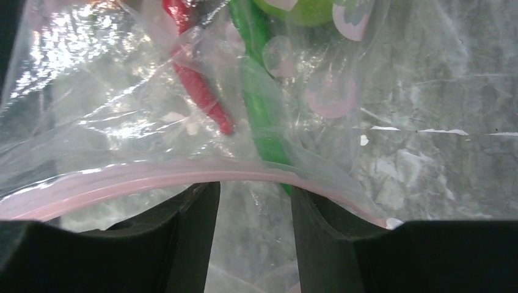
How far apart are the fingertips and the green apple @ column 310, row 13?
About 10.7 cm straight-line.
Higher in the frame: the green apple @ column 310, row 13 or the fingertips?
In the frame, the green apple @ column 310, row 13 appears higher than the fingertips.
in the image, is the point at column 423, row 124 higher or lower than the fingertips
The point at column 423, row 124 is higher in the image.
